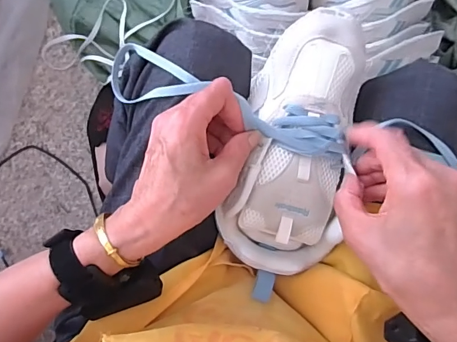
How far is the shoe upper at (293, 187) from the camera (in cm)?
35.9
